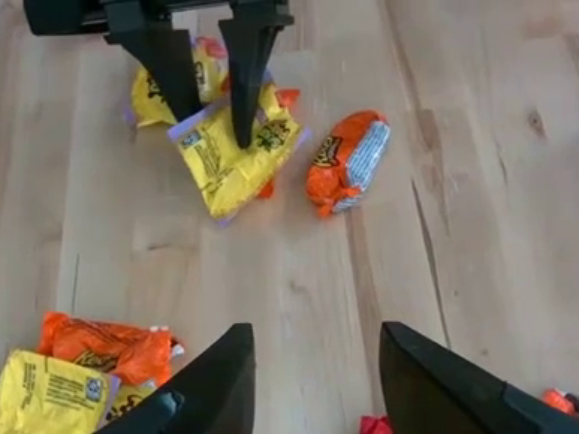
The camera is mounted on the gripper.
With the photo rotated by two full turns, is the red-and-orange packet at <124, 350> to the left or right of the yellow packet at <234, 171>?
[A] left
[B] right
A
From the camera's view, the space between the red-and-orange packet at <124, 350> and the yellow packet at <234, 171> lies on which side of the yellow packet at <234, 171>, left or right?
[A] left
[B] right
A
